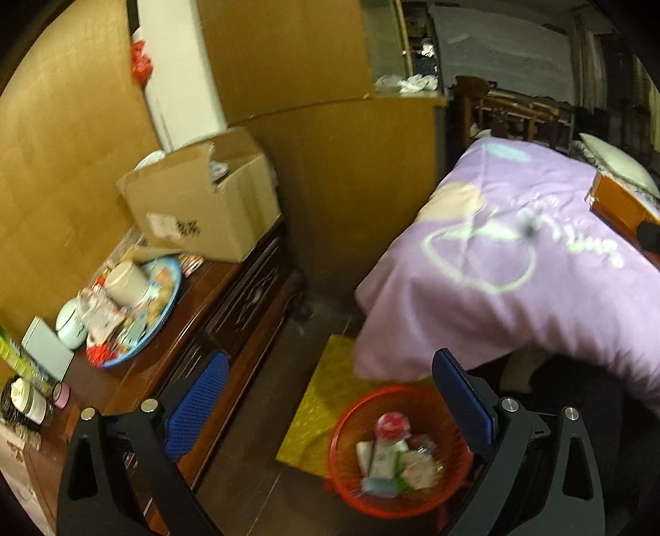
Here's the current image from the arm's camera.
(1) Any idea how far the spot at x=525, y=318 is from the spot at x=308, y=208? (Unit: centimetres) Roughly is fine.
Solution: Roughly 58 centimetres.
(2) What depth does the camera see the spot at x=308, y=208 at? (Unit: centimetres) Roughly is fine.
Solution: Estimated at 67 centimetres.
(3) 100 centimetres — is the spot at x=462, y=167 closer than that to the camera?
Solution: Yes.
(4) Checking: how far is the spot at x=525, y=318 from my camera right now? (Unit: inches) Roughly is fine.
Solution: The spot at x=525, y=318 sits about 9 inches away.
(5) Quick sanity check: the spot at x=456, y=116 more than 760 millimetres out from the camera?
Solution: Yes.
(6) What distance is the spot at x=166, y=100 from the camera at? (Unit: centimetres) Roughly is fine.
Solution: It's about 52 centimetres away.
